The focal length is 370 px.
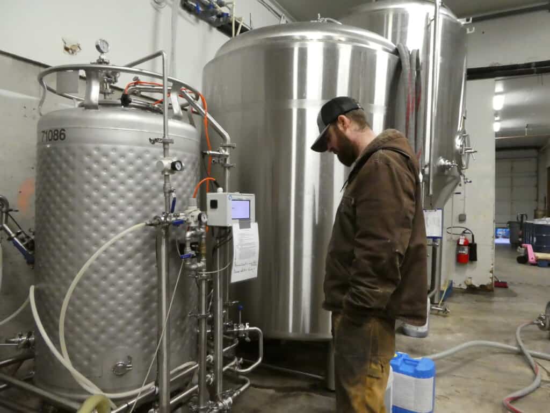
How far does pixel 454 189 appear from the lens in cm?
326

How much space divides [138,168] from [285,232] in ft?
2.66

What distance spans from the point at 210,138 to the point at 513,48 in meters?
4.07

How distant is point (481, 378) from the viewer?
7.05 feet

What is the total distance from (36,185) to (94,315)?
51 cm

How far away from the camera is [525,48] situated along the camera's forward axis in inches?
166

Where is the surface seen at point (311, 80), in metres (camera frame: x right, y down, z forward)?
(0.18, -0.60, 1.77)

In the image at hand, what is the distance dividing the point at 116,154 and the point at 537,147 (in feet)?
42.9

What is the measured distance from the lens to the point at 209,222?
144 cm

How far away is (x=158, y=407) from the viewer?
47.4 inches

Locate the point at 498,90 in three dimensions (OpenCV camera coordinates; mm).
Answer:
(3639, -1887, 6070)

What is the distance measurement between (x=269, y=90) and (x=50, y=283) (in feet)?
4.05

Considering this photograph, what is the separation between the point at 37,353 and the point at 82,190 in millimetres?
610

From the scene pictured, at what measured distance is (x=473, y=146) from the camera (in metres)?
4.48

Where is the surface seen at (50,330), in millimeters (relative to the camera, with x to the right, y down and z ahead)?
(-746, 412, 1239)

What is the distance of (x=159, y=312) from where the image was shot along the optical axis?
1.21 m

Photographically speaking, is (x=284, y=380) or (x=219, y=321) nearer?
(x=219, y=321)

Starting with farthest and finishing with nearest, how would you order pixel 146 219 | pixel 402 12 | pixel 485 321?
pixel 485 321 > pixel 402 12 > pixel 146 219

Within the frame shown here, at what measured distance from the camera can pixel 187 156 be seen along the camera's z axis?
4.49 feet

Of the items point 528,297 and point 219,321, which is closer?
point 219,321

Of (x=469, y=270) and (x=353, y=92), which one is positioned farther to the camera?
(x=469, y=270)

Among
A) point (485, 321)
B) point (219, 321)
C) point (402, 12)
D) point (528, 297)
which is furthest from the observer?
point (528, 297)

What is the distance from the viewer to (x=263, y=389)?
1.94m
